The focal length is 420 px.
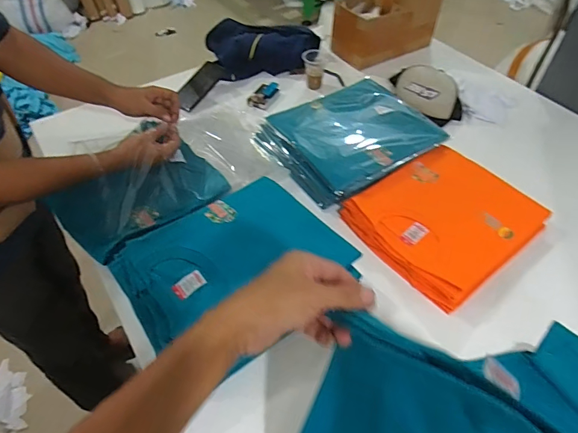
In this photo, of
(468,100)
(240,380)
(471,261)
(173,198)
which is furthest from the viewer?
(468,100)

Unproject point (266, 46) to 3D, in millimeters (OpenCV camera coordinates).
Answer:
(-66, -496, 1209)

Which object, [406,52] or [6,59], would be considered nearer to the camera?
[6,59]

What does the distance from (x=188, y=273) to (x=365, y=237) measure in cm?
35.2

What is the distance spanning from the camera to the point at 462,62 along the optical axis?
4.019 feet

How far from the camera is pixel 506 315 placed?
741 mm

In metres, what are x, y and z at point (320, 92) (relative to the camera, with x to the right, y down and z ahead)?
(0.089, -0.357, 1.199)

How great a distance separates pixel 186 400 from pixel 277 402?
13.51 inches

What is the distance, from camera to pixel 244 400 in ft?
2.10

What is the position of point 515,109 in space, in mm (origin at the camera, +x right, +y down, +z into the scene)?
(593, -279, 1088)

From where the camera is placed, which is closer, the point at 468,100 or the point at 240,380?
the point at 240,380

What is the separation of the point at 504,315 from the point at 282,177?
0.52m

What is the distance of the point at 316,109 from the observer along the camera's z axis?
3.344 ft

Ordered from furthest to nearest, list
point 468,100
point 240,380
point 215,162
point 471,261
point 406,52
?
point 406,52, point 468,100, point 215,162, point 471,261, point 240,380

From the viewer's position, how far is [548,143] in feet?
3.40

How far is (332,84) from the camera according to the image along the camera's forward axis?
1.19m

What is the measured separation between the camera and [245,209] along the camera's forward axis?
794 millimetres

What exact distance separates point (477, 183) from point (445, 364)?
2.226ft

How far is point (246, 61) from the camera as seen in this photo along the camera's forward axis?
1.20m

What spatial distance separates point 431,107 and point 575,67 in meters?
0.39

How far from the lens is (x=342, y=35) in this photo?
120.8 cm

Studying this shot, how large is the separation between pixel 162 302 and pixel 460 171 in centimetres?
68.6

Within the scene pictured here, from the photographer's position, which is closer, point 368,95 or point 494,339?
point 494,339
